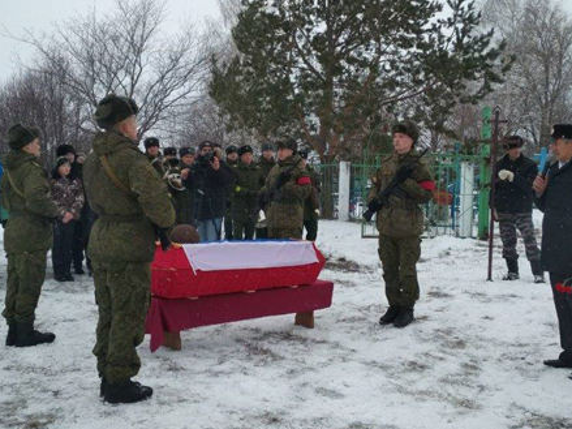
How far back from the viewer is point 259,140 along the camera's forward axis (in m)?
20.6

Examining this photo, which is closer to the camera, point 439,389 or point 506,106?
point 439,389

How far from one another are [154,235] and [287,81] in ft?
41.4

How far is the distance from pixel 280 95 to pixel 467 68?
4906 mm

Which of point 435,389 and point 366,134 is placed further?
point 366,134

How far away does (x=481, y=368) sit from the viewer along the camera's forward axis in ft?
14.9

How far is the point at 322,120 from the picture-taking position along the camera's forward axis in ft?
52.7

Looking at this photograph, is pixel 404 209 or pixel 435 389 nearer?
pixel 435 389

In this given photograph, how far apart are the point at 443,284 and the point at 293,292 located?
3130 millimetres

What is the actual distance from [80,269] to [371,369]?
5216 millimetres

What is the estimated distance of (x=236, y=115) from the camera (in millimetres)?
16740

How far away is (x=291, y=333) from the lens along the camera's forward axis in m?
5.44

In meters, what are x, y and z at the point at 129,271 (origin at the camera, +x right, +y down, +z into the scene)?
(-0.95, 0.35, 3.73)

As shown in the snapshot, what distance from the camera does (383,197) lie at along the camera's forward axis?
567 centimetres

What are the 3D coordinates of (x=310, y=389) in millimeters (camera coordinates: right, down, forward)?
(163, 1140, 4037)

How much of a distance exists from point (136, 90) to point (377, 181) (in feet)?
42.7

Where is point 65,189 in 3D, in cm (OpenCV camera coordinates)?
(-275, -31, 767)

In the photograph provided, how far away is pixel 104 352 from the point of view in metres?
3.85

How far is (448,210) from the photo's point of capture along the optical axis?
15.7 meters

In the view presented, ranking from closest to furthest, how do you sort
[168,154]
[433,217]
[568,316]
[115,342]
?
[115,342] < [568,316] < [168,154] < [433,217]

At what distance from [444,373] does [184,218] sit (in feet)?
15.5

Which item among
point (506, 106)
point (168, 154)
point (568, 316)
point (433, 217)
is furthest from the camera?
point (506, 106)

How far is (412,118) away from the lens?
16268 mm
